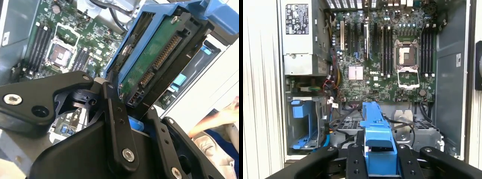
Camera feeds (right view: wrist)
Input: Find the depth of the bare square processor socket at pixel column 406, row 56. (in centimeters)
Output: 45.9 cm
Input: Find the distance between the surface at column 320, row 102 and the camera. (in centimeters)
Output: 37.3 cm
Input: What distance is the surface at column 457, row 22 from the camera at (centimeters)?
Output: 34.6 cm
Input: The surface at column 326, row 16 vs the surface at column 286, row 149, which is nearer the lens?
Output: The surface at column 286, row 149
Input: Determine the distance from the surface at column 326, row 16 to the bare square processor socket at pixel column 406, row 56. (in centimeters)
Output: 26.4 cm
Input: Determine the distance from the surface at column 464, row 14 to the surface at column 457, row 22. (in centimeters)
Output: 2.9 cm
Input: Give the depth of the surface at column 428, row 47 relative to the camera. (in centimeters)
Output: 45.6 cm
